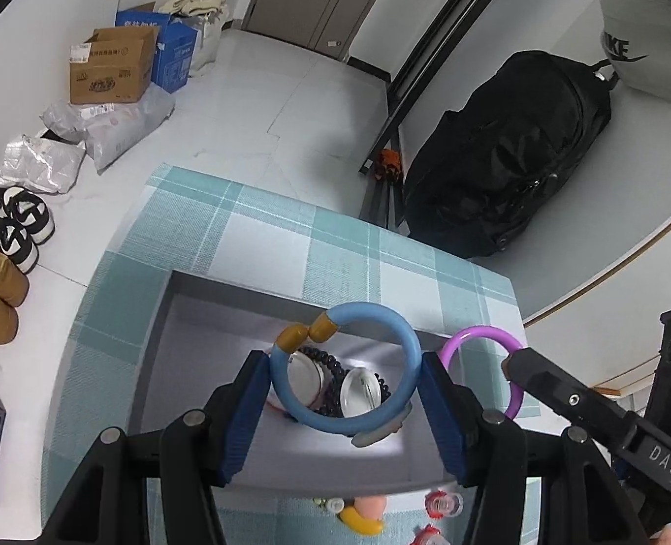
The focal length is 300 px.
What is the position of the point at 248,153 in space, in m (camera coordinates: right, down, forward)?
(-0.293, -0.402, 0.935)

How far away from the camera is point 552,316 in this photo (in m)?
0.406

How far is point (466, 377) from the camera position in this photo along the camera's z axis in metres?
0.253

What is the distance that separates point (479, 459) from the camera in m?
0.060

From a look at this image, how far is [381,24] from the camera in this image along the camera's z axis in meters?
1.625

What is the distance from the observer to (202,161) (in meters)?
0.835

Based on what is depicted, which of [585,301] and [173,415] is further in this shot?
[585,301]

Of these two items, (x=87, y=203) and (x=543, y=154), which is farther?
(x=87, y=203)

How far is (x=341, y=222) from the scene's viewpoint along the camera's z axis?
0.972 ft

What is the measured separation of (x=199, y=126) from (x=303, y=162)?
16.11 inches

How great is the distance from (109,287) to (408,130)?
4.284ft

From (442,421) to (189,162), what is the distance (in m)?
0.959

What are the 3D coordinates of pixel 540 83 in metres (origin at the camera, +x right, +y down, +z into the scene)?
(0.299, -0.284, 0.306)

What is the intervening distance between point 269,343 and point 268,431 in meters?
0.059

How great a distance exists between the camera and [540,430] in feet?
0.815

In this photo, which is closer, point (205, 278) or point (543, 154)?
point (205, 278)

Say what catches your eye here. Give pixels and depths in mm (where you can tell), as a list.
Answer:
- blue bangle (345, 377)
- black bag (505, 156): 365 mm
- checked teal tablecloth (254, 239): 242 mm
- grey box (165, 343)

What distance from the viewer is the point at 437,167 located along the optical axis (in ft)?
1.659
